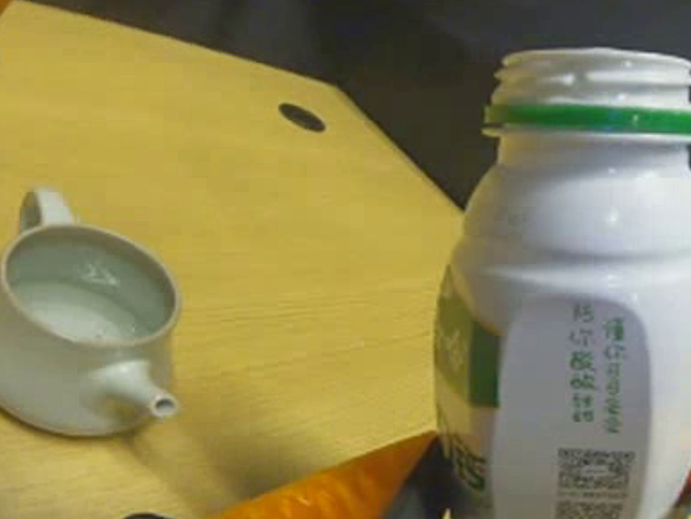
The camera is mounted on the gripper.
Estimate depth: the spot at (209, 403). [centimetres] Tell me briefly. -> In camera coordinates, the spot at (209, 403) has a depth of 21.7 centimetres.
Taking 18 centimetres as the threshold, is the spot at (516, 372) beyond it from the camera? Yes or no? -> No.
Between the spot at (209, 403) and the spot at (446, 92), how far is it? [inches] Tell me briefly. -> The straight-line distance between the spot at (446, 92) and the spot at (209, 403) is 18.6 inches.
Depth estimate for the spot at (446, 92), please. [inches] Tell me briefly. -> The range from the camera to the spot at (446, 92) is 22.8 inches.
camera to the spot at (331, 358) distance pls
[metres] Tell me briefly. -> The spot at (331, 358) is at a depth of 0.275 metres.
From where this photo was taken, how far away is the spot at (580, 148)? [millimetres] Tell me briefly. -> The spot at (580, 148) appears at a camera distance of 80 millimetres.
